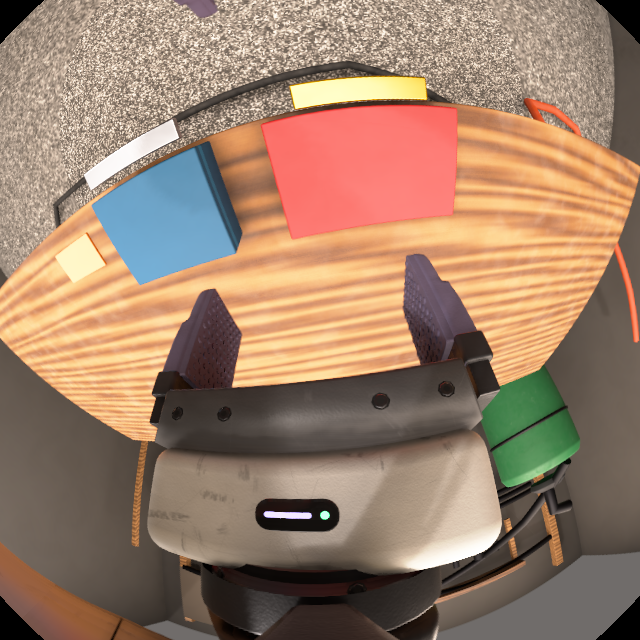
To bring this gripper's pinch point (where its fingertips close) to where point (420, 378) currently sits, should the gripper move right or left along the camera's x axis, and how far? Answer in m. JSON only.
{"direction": "right", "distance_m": 0.030}

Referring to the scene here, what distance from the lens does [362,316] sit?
41.5cm

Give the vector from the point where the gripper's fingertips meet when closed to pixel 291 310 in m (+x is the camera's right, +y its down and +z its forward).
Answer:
(-0.040, -0.003, 0.258)

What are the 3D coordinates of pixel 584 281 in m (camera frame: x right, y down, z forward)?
(0.706, -0.103, 0.409)

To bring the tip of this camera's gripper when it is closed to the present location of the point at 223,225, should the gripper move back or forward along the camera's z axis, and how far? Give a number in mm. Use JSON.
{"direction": "forward", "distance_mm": 95}

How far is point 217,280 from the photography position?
331 mm

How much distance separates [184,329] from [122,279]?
316mm

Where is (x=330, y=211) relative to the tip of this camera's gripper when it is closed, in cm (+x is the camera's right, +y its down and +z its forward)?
(1.4, -9.3, 9.9)

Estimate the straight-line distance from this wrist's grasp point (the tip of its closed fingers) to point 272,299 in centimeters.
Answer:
24.7

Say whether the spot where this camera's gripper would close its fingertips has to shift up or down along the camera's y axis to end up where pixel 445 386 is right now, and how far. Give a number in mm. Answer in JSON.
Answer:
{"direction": "down", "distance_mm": 28}

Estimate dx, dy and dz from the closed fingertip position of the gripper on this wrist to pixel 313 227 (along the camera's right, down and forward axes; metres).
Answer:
(-0.003, -0.080, 0.110)

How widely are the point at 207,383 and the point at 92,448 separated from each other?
2873mm

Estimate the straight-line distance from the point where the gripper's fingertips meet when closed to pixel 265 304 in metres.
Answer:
0.256

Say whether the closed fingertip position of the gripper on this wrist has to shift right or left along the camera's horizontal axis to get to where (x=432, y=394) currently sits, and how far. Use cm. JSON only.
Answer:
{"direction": "right", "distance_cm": 3.2}

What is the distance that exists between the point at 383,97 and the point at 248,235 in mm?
214

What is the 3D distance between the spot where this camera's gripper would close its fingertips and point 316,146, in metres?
0.146

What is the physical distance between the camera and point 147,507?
6.245ft

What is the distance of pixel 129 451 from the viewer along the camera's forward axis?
6.651 feet

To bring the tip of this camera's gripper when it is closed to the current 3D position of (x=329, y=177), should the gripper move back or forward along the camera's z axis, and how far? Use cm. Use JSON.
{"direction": "forward", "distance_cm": 7.4}

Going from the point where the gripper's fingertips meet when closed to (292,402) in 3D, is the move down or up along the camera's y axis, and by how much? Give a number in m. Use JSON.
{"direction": "down", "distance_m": 0.033}
